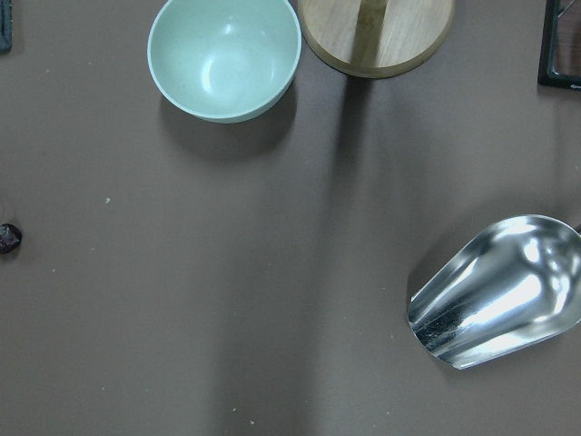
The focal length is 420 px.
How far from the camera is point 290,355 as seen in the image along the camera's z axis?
37.2 cm

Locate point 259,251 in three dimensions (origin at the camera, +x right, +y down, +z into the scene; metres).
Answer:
(-0.030, 0.032, 0.387)

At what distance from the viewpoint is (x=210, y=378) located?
0.375m

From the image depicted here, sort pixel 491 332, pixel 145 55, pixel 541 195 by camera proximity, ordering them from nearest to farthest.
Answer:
pixel 491 332
pixel 541 195
pixel 145 55

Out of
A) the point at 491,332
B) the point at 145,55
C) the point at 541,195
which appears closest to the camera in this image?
the point at 491,332

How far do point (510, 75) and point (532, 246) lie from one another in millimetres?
162

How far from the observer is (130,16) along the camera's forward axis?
43.4 centimetres

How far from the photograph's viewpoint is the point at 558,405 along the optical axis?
13.60 inches

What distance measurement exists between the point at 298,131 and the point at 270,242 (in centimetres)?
10.9

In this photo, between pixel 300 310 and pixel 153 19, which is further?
pixel 153 19

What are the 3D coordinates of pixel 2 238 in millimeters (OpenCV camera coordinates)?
(-274, 21, 397)

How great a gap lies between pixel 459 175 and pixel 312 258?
6.01 inches

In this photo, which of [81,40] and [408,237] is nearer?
[408,237]

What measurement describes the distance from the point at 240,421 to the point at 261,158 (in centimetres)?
23.7

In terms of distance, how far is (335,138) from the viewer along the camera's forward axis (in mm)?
396

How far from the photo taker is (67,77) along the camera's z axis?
43.0cm

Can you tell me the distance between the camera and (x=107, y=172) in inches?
16.20

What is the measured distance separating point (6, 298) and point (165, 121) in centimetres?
22.9

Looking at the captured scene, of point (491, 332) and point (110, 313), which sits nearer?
point (491, 332)

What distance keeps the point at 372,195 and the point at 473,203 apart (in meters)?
0.089

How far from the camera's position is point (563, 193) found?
37.0 cm

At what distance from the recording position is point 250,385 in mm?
371

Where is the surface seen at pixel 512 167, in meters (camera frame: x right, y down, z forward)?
(0.198, -0.044, 0.377)
